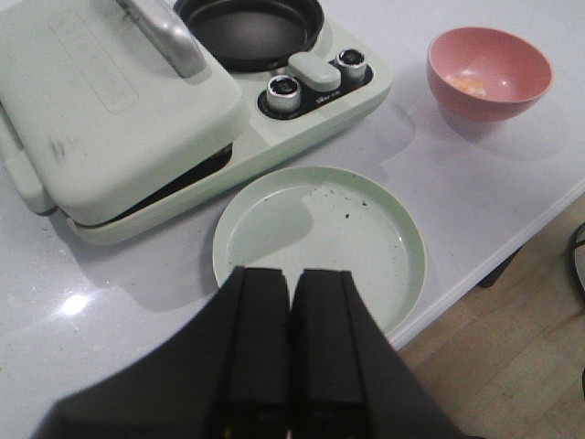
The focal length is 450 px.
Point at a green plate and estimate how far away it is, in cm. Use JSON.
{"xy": [299, 219], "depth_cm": 42.4}
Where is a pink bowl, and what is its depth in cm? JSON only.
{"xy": [486, 75], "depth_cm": 54.5}
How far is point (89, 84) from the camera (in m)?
0.363
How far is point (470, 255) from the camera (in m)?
0.415
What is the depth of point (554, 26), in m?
0.643
